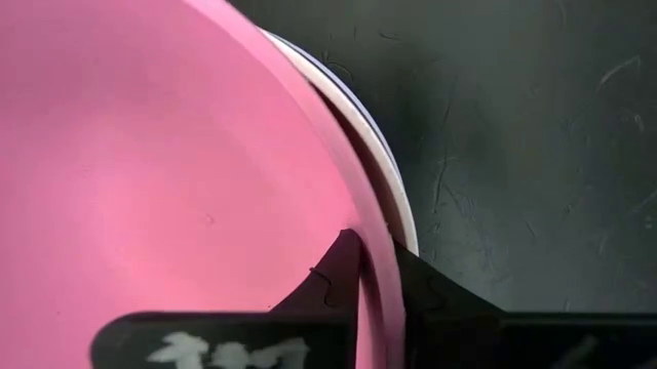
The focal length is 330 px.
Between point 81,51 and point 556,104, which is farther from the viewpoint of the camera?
point 556,104

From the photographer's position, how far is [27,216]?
135 mm

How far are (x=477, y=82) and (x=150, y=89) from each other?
0.467 feet

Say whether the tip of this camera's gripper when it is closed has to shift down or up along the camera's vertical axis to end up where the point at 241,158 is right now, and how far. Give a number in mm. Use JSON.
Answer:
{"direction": "up", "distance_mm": 29}

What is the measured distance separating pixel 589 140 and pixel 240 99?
0.16 meters

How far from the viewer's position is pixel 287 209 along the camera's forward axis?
123mm

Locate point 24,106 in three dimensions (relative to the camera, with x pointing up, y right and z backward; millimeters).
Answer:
(31, -115, -124)

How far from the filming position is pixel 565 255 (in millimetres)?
178

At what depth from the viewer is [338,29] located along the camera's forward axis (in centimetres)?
16.1

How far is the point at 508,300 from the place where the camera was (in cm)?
19.0

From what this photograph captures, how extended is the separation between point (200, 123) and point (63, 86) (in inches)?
2.09

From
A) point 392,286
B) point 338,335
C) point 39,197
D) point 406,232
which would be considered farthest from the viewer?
point 39,197

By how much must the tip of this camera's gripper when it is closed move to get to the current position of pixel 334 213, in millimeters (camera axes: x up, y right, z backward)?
(10, -9, -1)

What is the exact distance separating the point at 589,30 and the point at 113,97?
20.2 cm

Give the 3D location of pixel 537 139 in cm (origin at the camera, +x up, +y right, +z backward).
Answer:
(2.3, 10.2, -16.4)

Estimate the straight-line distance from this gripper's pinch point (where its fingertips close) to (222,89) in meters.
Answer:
0.07

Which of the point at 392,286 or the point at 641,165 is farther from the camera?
the point at 641,165

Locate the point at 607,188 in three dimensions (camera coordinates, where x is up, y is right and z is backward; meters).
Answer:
(0.000, 0.139, -0.166)

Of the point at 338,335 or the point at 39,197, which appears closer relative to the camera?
the point at 338,335

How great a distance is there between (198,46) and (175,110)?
0.099ft

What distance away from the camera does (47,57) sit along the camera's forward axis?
116 mm

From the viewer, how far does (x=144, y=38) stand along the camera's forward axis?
0.11m

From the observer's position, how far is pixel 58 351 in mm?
140

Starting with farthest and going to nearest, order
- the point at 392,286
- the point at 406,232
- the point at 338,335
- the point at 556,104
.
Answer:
the point at 556,104, the point at 406,232, the point at 392,286, the point at 338,335

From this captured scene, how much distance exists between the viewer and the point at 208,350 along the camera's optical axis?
3.6 cm

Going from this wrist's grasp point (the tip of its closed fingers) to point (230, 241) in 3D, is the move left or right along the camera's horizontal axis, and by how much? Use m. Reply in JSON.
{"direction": "left", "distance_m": 0.051}

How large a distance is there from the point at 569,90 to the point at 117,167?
204 mm
